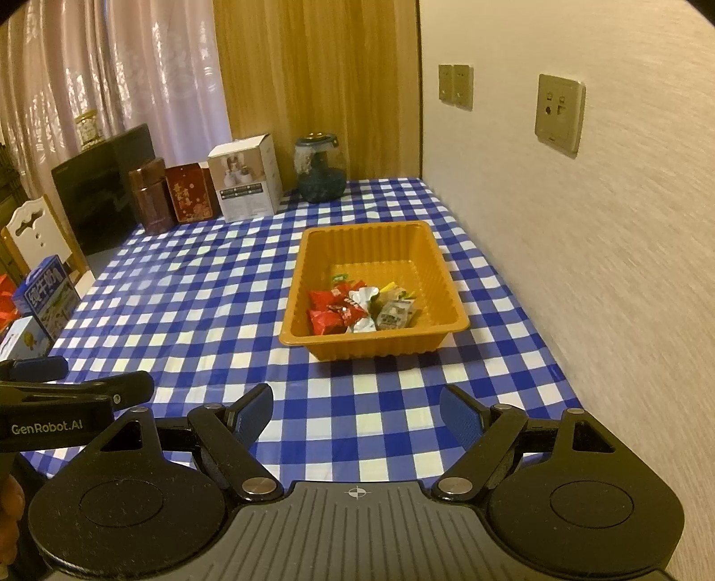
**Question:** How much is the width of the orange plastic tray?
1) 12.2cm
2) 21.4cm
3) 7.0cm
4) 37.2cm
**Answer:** 2)

